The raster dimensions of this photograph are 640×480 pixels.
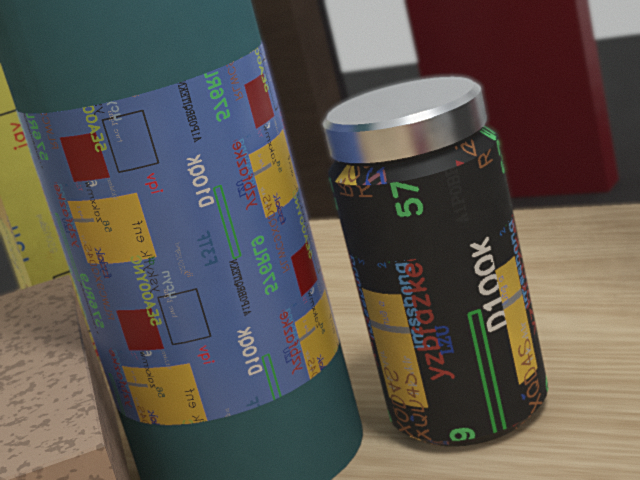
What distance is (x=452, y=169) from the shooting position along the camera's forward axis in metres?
0.39

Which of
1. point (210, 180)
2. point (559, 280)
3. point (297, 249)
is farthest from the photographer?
point (559, 280)

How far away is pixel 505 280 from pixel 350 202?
0.199ft

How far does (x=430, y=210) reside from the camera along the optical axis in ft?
1.28

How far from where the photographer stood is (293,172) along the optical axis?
16.38 inches

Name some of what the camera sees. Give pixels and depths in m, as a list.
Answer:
- jar (436, 260): 0.396 m

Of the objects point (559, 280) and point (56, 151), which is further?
point (559, 280)

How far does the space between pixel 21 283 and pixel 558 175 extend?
2.80 m

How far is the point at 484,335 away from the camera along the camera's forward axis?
0.41 metres

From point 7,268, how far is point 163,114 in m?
3.75

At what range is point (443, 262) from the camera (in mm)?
396

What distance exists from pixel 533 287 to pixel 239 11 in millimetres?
223

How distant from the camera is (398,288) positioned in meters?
0.40

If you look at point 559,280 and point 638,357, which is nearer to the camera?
point 638,357

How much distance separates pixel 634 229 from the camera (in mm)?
580

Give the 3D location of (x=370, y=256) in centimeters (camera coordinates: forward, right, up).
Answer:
(40.5, 1.7, -0.6)

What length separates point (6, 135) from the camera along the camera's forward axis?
550mm

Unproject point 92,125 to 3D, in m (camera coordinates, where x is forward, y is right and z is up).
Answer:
(0.372, -0.072, 0.036)
